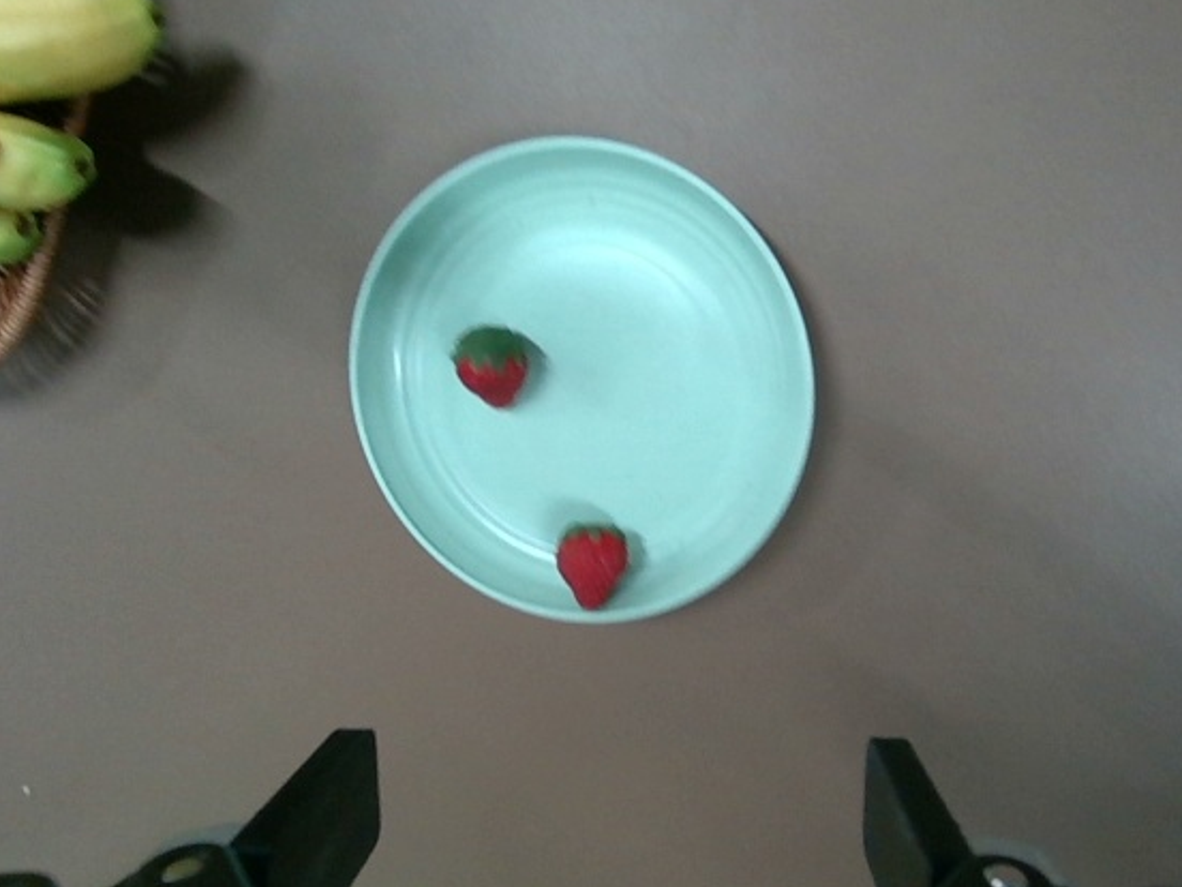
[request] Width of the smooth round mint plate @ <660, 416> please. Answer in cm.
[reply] 19.7 centimeters
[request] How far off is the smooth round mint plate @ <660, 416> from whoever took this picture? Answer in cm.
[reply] 35.6 centimeters
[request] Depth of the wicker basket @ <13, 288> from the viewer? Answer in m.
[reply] 0.387 meters
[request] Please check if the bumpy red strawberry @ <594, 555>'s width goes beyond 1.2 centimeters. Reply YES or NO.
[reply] YES
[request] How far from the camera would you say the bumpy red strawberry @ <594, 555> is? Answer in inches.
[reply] 13.8 inches
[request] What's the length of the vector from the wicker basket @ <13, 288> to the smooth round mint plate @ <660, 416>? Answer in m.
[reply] 0.313 meters
